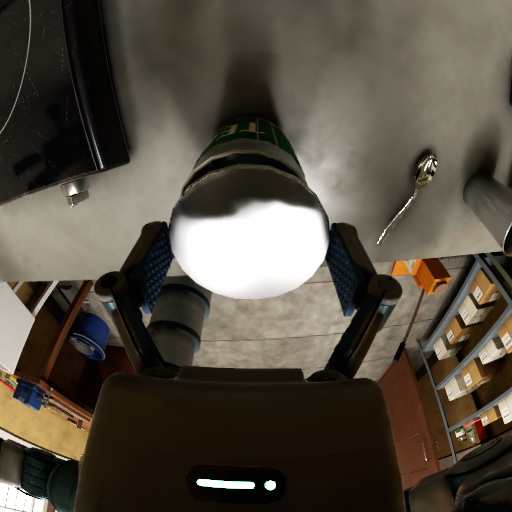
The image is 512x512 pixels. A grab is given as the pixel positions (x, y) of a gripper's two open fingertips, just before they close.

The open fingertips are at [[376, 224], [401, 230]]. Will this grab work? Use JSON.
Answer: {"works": false, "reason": "slips"}

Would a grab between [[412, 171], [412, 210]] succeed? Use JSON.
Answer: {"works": false, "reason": "slips"}

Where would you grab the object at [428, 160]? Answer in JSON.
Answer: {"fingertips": [[399, 191], [417, 197]]}

